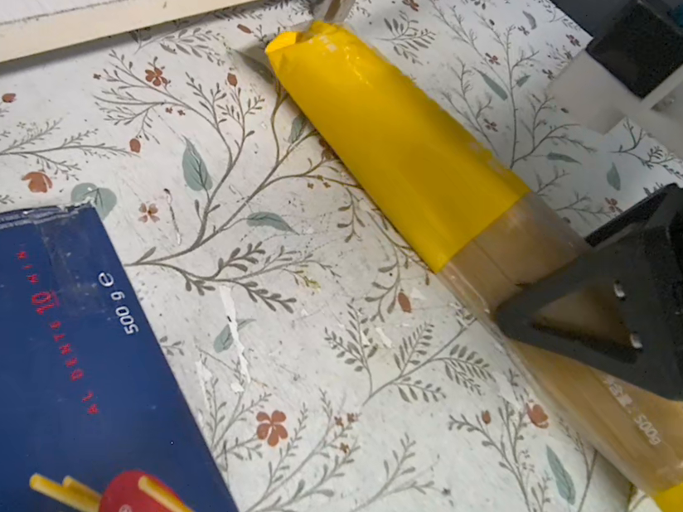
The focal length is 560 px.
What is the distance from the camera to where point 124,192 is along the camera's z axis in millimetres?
238

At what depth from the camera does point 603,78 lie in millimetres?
255

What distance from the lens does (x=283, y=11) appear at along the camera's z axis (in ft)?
1.239

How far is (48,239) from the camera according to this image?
17.1cm

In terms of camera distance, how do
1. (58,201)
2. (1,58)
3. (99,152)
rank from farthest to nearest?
(99,152), (58,201), (1,58)

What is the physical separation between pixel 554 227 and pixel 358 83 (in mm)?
120

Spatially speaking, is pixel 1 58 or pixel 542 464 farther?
pixel 542 464

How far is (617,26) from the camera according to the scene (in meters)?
0.245

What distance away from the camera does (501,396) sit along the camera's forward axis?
29.6 centimetres

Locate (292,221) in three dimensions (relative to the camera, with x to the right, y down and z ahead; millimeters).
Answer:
(-27, -16, 283)

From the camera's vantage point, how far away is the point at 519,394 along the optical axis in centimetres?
30.4

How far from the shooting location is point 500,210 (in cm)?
30.6

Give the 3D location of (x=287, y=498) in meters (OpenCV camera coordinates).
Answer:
(-0.022, 0.084, 0.211)

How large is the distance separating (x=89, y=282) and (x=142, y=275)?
0.175ft

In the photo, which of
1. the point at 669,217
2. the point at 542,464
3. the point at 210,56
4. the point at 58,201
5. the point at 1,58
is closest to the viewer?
the point at 1,58

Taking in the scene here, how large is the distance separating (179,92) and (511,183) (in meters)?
0.179

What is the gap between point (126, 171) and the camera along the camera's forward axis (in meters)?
0.244

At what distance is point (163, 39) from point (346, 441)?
0.736ft

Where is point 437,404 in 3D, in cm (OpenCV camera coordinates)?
(4.0, 6.3, 27.2)

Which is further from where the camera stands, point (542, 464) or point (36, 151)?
point (542, 464)

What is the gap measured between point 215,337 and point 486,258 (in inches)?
5.84

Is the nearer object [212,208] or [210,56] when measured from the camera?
[212,208]

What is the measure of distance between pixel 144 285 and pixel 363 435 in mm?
108
